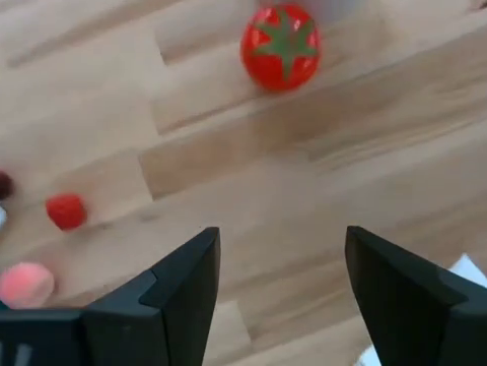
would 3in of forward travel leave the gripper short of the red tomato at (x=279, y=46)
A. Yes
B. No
A
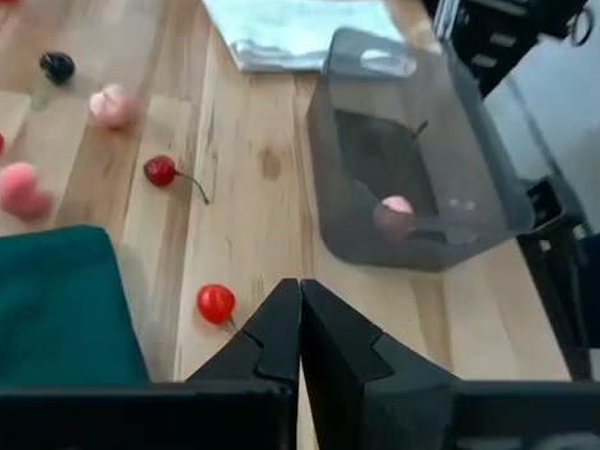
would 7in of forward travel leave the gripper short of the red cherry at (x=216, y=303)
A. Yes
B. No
B
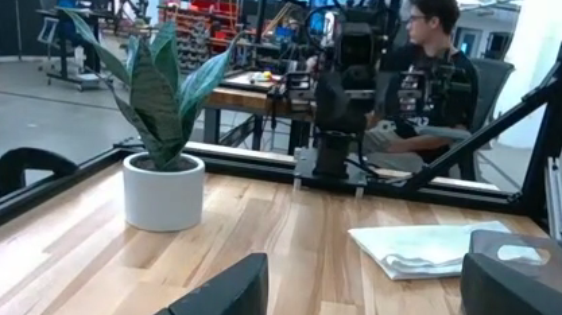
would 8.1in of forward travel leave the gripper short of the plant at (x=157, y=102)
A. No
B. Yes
B
